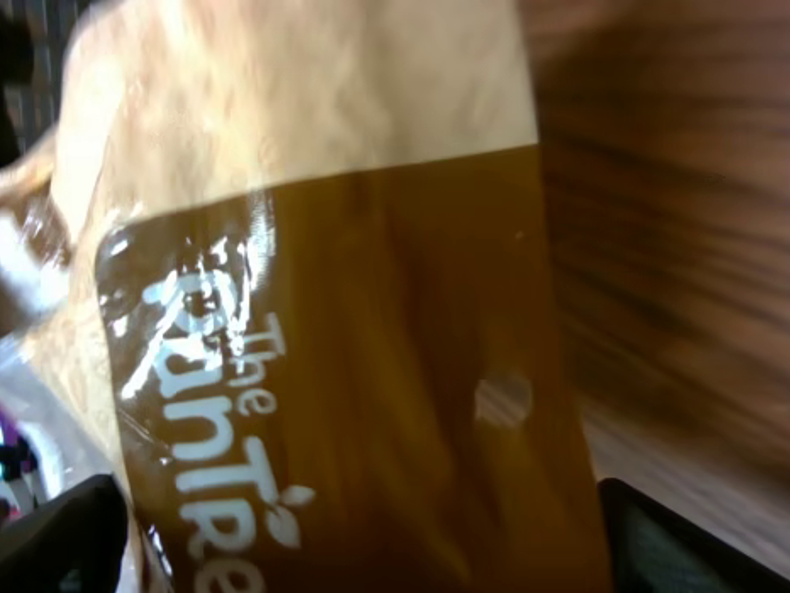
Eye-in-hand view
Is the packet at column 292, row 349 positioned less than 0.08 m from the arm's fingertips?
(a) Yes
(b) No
(a)
